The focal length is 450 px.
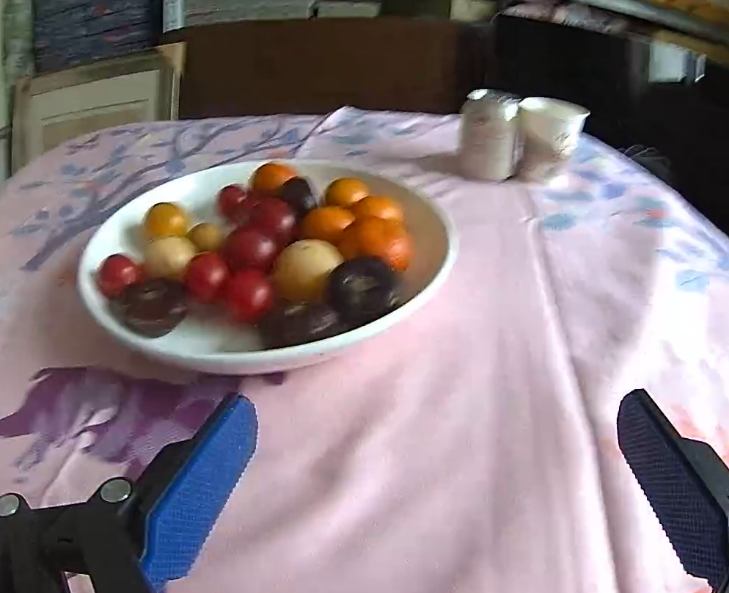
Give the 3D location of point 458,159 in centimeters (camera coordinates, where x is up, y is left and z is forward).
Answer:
(15.1, -10.1, 47.6)

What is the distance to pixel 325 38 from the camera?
107.6cm

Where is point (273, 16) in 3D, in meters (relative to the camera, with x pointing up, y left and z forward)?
(0.778, 0.288, 1.090)

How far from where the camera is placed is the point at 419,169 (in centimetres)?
48.4

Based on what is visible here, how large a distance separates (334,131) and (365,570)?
0.540m

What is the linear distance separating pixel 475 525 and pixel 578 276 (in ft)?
0.699

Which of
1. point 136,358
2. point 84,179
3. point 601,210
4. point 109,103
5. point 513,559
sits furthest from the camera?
point 109,103

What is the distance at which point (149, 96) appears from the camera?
1.096 meters

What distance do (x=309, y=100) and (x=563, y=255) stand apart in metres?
1.014

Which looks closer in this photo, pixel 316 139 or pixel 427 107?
pixel 316 139

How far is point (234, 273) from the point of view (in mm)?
266

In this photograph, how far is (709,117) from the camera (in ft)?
3.289

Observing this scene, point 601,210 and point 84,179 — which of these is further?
point 84,179

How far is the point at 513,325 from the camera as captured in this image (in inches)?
10.56

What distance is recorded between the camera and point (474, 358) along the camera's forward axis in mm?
247

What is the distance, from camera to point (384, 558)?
15.5cm

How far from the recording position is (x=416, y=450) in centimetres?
19.9

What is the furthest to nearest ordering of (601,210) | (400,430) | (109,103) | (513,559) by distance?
1. (109,103)
2. (601,210)
3. (400,430)
4. (513,559)

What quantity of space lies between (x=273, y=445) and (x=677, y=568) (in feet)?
0.619

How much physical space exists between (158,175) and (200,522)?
0.464 metres

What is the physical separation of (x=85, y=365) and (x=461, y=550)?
0.754ft

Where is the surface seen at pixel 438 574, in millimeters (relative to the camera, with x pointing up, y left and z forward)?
(-106, -24, 147)

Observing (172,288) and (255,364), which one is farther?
(172,288)
